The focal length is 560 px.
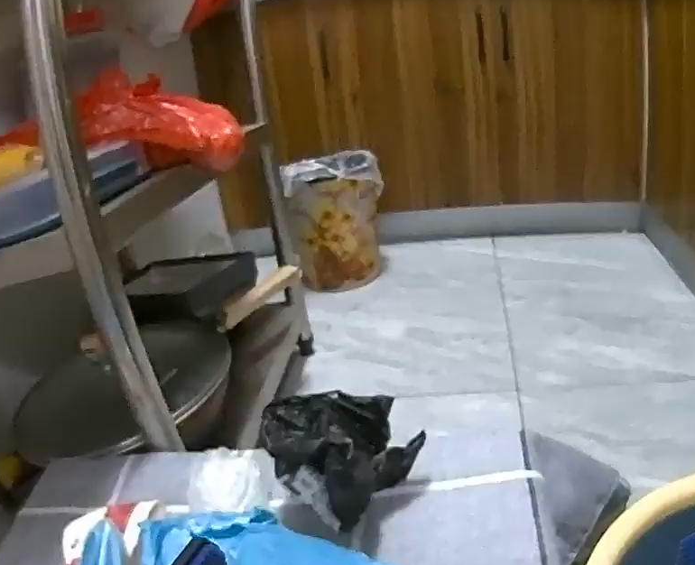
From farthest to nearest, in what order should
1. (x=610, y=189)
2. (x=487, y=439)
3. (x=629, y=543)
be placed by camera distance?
(x=610, y=189), (x=487, y=439), (x=629, y=543)

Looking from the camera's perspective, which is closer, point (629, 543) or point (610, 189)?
point (629, 543)

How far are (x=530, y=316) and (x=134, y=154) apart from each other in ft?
2.787

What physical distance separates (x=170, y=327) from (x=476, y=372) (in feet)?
1.743

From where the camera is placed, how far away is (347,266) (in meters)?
1.363

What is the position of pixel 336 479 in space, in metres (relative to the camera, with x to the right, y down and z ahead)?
(-0.010, 0.132, 0.359)

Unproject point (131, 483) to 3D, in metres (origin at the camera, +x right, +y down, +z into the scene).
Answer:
(-0.218, 0.183, 0.489)

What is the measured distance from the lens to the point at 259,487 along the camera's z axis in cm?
39.9

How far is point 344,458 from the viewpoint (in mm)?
355

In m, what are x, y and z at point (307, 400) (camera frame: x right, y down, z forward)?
(-0.030, 0.085, 0.400)

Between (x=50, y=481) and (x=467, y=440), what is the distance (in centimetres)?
43.9

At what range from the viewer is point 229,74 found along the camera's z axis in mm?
1488

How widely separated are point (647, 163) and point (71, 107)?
1.421m

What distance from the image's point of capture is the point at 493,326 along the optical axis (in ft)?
3.619

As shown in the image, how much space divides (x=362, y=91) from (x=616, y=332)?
906 millimetres

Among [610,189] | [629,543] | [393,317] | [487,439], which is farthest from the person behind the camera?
[610,189]

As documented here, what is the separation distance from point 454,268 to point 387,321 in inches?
11.83

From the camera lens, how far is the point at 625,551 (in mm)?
291

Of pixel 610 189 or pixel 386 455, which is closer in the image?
pixel 386 455

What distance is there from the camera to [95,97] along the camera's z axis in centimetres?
58.1

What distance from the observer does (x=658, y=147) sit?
1.254 metres

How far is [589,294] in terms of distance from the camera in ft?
3.835

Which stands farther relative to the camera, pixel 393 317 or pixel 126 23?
pixel 393 317
